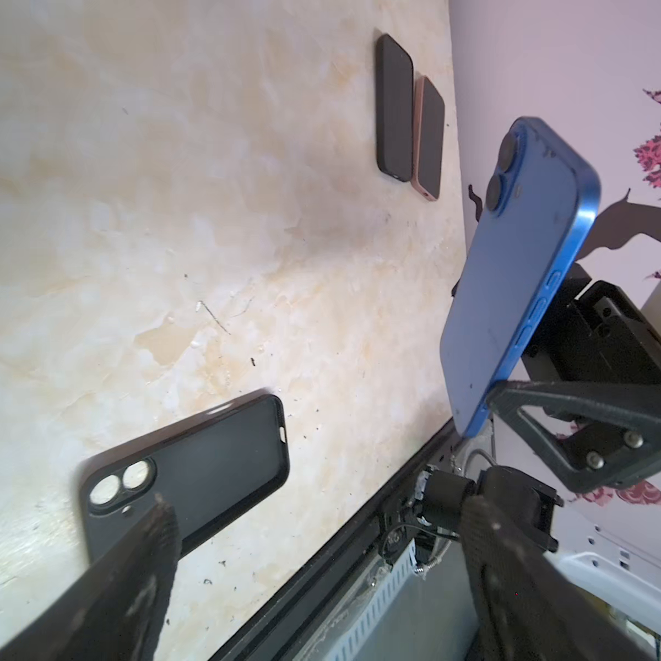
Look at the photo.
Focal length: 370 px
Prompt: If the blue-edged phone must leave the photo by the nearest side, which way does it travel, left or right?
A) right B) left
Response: A)

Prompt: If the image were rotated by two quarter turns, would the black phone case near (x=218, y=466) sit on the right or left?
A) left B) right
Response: B)

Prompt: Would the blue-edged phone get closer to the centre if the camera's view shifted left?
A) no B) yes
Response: A)

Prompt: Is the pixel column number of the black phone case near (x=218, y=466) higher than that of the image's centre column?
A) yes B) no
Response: B)

